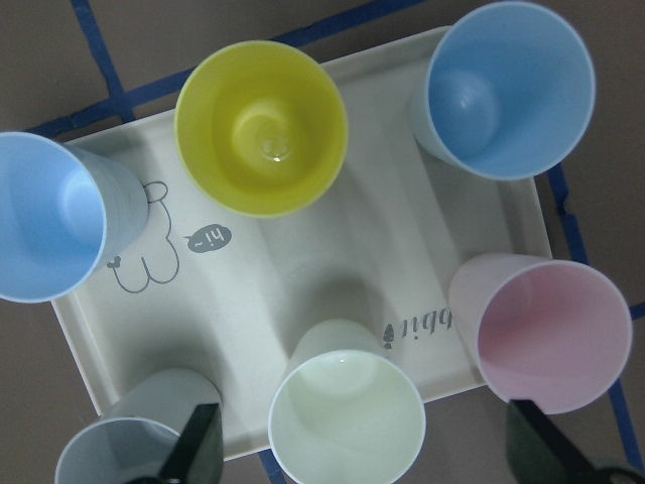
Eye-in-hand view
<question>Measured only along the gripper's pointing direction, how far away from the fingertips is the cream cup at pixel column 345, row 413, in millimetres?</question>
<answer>131</answer>
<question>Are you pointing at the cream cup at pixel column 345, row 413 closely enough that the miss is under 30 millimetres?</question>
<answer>No.</answer>
